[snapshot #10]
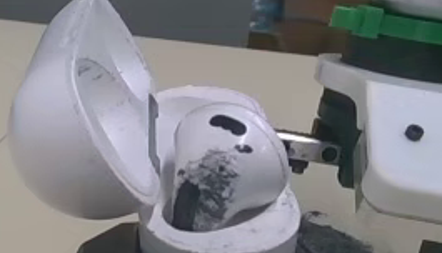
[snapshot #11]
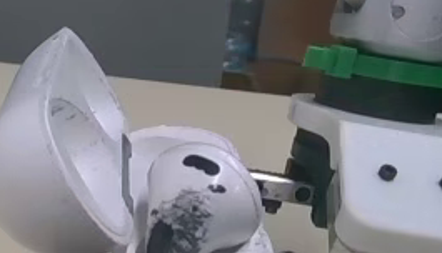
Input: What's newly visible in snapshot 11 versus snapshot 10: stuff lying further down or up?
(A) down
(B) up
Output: B
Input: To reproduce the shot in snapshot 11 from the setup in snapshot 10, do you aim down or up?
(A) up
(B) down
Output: A
